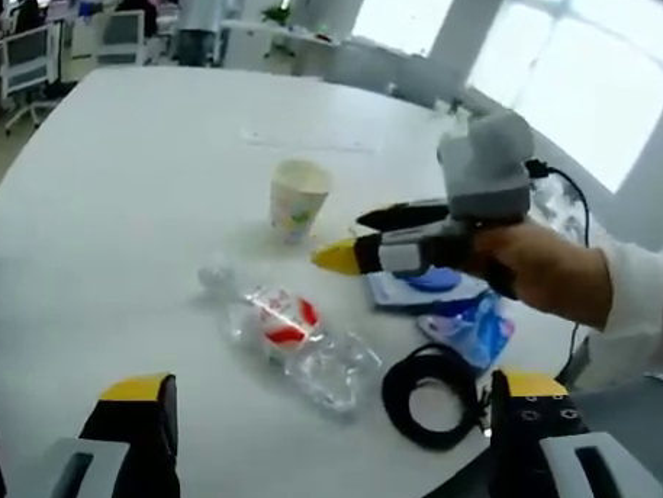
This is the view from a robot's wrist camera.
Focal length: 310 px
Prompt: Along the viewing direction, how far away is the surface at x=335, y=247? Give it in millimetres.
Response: 258 mm

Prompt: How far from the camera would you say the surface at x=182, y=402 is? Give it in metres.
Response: 0.200 m

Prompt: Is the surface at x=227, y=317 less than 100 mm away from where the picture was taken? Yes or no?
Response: no

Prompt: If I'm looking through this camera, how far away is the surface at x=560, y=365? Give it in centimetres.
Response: 35.9 cm

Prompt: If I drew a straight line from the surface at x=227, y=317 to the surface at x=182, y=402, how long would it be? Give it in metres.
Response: 0.094 m

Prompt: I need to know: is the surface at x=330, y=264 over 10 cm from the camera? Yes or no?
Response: yes

